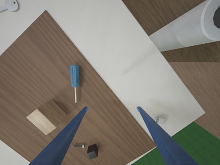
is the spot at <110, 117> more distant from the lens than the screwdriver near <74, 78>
Yep.
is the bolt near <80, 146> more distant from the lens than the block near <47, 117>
Yep.
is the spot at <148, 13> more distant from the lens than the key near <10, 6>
Yep.
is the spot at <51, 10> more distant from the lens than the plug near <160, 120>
Nope.
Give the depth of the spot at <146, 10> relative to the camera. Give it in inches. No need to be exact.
18
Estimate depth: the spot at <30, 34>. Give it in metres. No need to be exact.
0.20
